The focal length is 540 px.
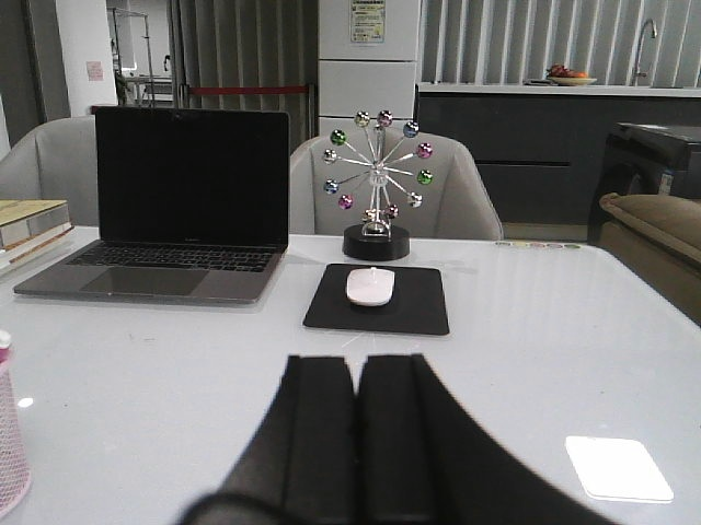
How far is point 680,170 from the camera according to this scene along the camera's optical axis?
1601mm

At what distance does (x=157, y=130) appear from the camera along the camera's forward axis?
814 millimetres

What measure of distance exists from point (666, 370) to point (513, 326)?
151mm

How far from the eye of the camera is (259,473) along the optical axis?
3.11 inches

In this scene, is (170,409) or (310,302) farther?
(310,302)

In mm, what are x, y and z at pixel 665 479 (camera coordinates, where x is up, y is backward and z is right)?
(-164, -387, 227)

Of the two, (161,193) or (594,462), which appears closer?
(594,462)

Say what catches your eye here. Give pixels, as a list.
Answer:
- dark counter (515, 143)

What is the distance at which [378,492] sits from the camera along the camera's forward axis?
7.9cm

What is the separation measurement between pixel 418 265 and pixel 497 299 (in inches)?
5.66

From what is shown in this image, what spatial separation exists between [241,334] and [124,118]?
0.431m

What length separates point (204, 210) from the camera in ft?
2.729

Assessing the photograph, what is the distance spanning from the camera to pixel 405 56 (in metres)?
2.955

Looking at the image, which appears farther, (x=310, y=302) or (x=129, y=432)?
(x=310, y=302)

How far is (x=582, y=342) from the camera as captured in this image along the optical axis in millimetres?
578

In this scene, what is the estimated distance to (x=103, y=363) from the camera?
52.1 cm

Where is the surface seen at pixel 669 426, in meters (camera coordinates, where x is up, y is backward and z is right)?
(-0.144, -0.445, 0.264)

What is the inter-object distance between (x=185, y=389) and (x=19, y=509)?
154 mm
